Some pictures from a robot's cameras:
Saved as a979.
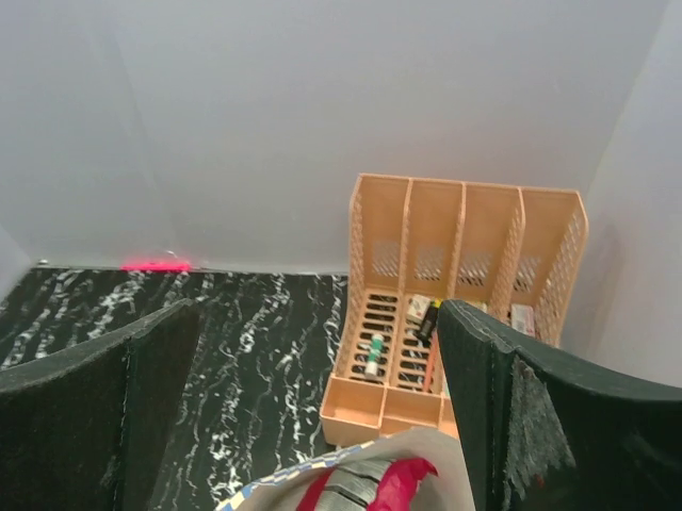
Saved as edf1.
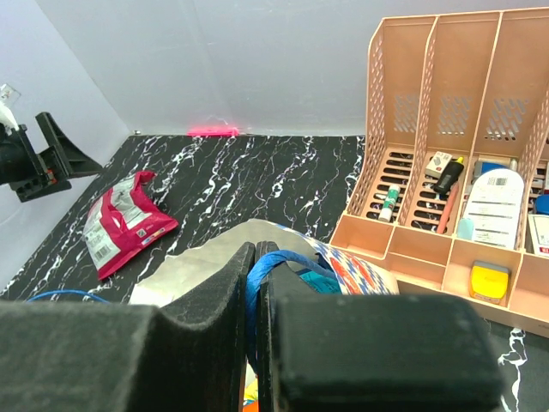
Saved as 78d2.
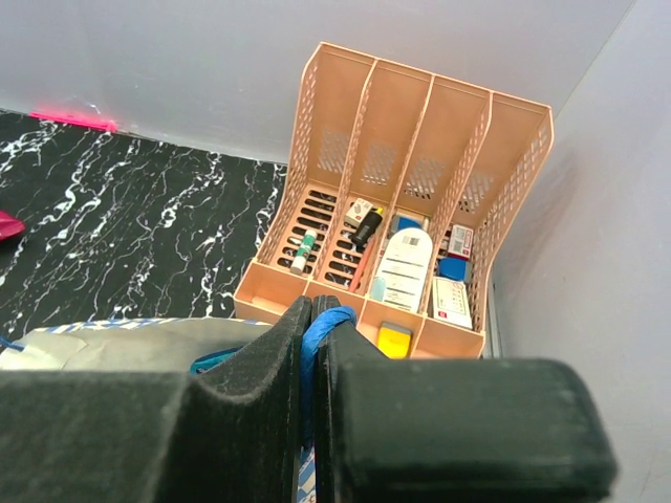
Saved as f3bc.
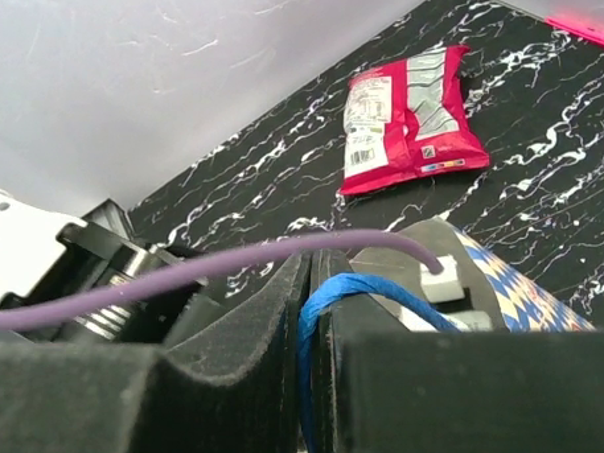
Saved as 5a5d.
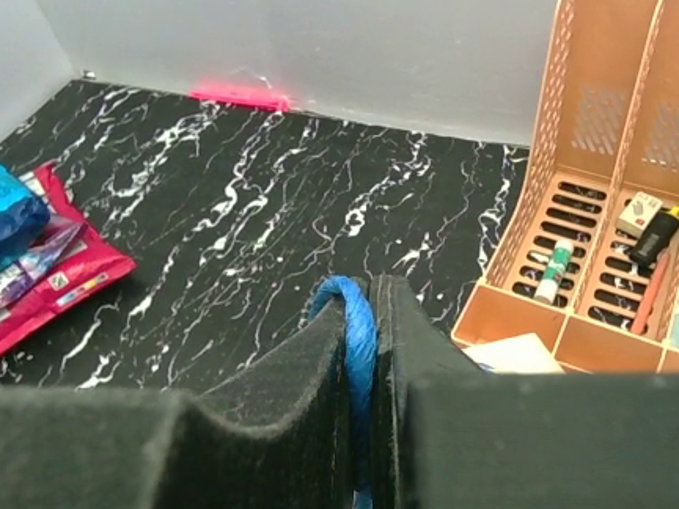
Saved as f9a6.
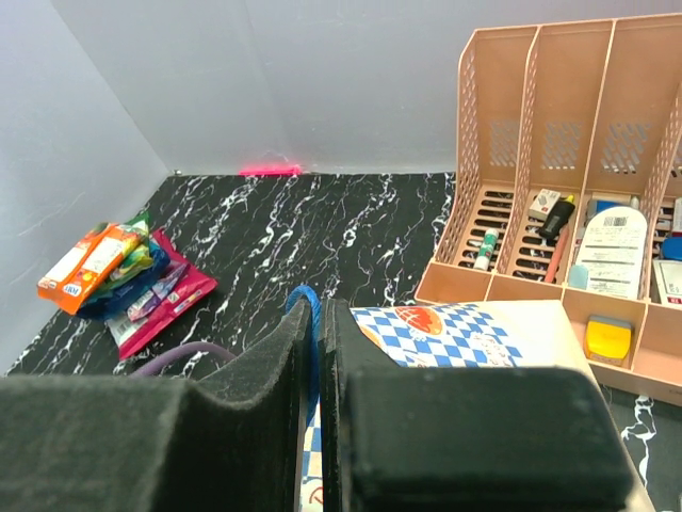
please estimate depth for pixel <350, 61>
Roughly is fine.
approx. 73 centimetres

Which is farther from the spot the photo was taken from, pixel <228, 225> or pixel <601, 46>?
pixel <228, 225>

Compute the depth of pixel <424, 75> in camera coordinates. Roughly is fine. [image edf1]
approx. 48 centimetres

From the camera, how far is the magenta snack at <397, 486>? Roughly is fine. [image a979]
approx. 41 centimetres

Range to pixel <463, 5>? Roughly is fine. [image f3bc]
approx. 85 centimetres

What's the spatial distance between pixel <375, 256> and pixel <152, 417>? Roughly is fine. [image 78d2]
approx. 61 centimetres

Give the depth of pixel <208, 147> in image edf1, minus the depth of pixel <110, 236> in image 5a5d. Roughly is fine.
12 centimetres

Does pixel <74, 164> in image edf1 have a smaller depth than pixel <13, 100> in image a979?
yes

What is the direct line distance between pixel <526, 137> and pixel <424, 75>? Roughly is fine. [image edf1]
approx. 23 centimetres

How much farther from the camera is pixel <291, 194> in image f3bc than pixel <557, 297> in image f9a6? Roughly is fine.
26 centimetres

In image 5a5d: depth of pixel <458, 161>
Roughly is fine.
approx. 77 centimetres

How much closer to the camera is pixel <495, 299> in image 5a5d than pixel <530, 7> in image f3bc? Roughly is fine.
25 centimetres

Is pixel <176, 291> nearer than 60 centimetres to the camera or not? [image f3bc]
yes

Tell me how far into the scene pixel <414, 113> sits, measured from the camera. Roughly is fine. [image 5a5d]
approx. 83 centimetres

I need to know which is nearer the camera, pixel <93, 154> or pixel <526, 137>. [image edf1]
pixel <526, 137>

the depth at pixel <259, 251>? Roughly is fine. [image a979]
approx. 89 centimetres

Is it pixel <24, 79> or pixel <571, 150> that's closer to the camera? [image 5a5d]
pixel <571, 150>

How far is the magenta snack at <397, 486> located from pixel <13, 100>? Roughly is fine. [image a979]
approx. 85 centimetres

